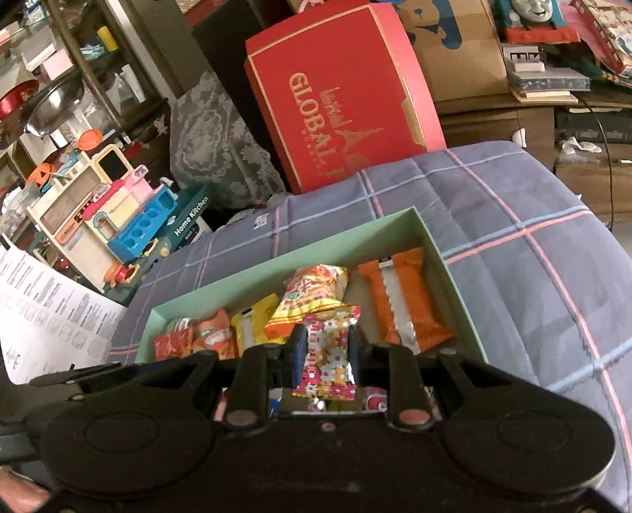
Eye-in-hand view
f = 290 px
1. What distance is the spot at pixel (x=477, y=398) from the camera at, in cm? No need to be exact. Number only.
6
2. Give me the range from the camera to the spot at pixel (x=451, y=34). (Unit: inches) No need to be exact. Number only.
16
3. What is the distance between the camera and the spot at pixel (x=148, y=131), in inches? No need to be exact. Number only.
42
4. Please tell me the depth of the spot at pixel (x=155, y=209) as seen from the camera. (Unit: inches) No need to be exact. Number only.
34
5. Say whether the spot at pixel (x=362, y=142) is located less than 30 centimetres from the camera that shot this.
no
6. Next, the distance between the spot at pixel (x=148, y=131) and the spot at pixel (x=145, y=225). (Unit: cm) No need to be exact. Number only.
59
